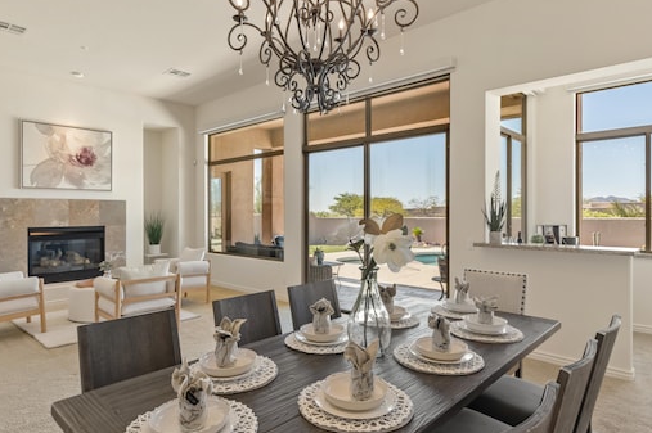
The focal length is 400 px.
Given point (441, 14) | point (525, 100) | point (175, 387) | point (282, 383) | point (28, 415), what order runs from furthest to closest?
1. point (525, 100)
2. point (441, 14)
3. point (28, 415)
4. point (282, 383)
5. point (175, 387)

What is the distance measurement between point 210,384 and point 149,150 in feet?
25.6

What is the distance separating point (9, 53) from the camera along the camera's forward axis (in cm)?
516

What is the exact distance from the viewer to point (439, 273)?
473 centimetres

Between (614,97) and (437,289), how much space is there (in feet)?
10.3

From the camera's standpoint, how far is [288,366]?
1.60 meters

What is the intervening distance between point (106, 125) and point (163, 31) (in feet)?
9.22

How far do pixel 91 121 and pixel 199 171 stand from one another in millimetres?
1955

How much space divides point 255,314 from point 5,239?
216 inches

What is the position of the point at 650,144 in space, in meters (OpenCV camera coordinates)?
(3.75, -0.82, 4.79)

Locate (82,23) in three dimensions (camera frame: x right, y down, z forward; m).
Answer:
(-2.64, -2.08, 4.39)

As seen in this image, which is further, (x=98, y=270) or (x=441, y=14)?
(x=98, y=270)

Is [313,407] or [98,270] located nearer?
[313,407]

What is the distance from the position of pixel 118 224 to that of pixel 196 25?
12.6 ft

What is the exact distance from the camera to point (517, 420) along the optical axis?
1753mm

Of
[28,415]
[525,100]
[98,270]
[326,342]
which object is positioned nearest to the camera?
[326,342]

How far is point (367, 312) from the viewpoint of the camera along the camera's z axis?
1616mm

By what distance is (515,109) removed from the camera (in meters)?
5.23

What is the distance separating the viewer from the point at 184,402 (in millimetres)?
1057

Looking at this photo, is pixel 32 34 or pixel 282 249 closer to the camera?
pixel 32 34

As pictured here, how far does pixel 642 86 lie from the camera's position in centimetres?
482

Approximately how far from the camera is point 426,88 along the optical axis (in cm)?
464

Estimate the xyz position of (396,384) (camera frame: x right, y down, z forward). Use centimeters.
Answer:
(26, 62, 144)
